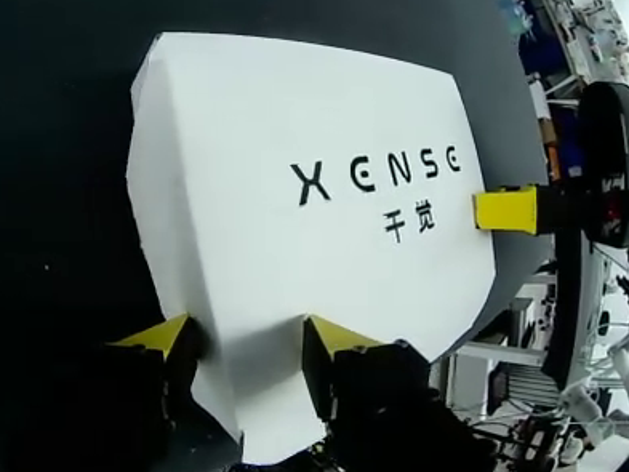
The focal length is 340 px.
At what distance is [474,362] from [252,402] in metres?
1.68

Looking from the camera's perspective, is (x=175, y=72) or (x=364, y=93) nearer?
(x=175, y=72)

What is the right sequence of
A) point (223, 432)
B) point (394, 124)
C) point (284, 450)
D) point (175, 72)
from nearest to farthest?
1. point (175, 72)
2. point (284, 450)
3. point (223, 432)
4. point (394, 124)

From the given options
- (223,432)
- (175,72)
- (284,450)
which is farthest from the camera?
(223,432)

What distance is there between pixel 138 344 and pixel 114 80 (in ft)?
0.35

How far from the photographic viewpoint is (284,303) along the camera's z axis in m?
0.11

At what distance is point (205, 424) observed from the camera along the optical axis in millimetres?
136

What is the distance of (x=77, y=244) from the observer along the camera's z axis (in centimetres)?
10.5

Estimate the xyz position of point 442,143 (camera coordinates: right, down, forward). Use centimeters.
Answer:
(8.4, -5.6, 20.0)

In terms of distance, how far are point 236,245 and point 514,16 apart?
12.559 ft

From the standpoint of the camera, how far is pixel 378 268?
0.15 metres

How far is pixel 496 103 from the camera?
36.1cm

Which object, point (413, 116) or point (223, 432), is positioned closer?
point (223, 432)

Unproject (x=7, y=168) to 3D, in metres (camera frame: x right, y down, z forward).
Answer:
(-0.114, -0.022, 0.086)

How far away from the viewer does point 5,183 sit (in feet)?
0.28

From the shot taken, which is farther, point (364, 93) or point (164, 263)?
point (364, 93)

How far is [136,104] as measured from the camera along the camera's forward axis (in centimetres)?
11.3

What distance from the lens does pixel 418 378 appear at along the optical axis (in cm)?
8.3

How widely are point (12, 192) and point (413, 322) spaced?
18.9 cm

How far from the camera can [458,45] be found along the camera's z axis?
1.017ft

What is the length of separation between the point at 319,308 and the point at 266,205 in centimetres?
4.3

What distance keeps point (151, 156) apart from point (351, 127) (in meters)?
0.09

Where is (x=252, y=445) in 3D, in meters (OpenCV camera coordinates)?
(-0.020, 0.082, 0.112)
